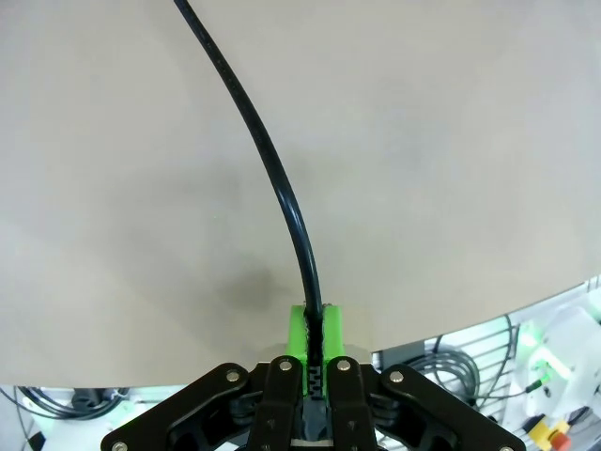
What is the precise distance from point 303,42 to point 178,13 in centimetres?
9.5

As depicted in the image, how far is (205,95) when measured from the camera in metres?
0.215

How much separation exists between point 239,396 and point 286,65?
20.5 centimetres

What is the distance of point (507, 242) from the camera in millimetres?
257

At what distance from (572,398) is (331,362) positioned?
0.560m

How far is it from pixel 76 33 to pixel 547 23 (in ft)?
1.375

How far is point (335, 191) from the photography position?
0.237 m

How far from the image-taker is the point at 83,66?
20.0cm

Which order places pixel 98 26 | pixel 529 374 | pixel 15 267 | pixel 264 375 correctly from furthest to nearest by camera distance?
1. pixel 529 374
2. pixel 15 267
3. pixel 98 26
4. pixel 264 375

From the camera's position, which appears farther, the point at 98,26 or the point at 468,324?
the point at 468,324

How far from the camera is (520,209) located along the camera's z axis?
25.3cm

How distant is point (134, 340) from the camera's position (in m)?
0.246

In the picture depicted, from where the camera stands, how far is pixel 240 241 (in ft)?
0.781

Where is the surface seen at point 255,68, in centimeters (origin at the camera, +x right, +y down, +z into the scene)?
(-3.1, -11.3, 21.5)

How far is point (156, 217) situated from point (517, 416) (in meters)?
0.680

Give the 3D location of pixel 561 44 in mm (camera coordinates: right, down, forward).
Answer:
(255, -185, 225)

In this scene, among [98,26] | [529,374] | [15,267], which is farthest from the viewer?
[529,374]

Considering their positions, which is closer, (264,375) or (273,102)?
(264,375)

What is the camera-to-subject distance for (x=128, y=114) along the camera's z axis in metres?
0.212

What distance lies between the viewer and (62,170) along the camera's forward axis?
0.705 ft

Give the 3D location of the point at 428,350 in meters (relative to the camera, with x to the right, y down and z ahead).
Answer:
(0.177, 0.164, 0.433)

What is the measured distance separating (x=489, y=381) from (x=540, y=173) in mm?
378
